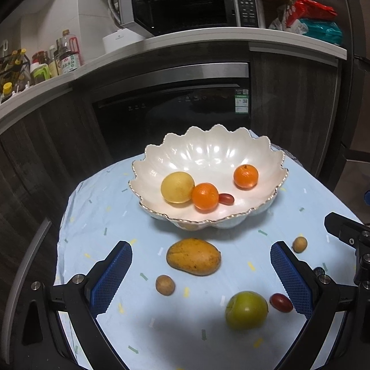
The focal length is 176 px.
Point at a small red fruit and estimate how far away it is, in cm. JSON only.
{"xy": [226, 198], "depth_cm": 29.8}
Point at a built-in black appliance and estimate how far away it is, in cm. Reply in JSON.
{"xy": [174, 114], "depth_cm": 55.6}
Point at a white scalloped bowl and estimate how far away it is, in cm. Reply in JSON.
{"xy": [226, 148], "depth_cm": 39.9}
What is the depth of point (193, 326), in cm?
17.0
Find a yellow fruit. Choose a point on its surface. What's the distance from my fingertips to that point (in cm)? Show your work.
Where the fingertips would meet: pixel (200, 239), depth ≈ 13.1 cm
Yellow fruit: pixel (177, 187), depth ≈ 28.2 cm
Ahead = object depth - fingertip depth = 28.2 - 13.1 = 15.1 cm
Right of the fingertips ≈ -3.7 cm
Down from the fingertips ≈ -4.5 cm
Straight-line distance = sqrt(ahead^2 + right^2 + down^2) = sqrt(15.1^2 + (-3.7)^2 + (-4.5)^2) = 16.2 cm
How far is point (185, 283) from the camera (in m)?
0.216
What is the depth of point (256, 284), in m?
0.202
